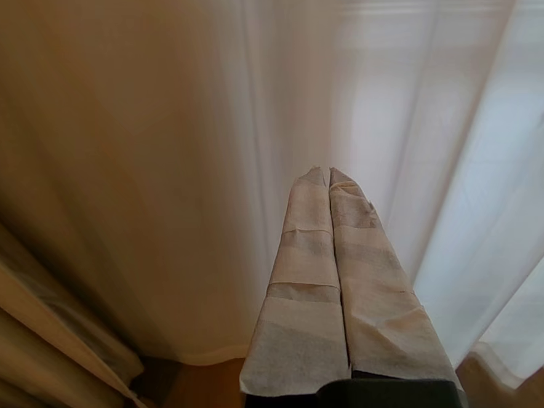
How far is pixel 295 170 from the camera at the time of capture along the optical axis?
2.154 feet

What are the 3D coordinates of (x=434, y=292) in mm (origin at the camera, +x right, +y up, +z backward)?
(370, -201, -888)

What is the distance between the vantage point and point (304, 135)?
0.610 meters

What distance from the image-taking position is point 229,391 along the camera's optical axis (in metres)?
1.149

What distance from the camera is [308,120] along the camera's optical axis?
23.20 inches

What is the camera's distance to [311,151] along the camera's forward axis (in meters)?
0.632

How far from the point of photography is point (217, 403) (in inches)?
45.00

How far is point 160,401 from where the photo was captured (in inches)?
45.62

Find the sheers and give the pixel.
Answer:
(514,196)

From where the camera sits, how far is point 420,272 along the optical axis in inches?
32.94

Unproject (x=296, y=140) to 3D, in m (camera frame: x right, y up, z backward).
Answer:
(0.040, 0.097, -0.616)
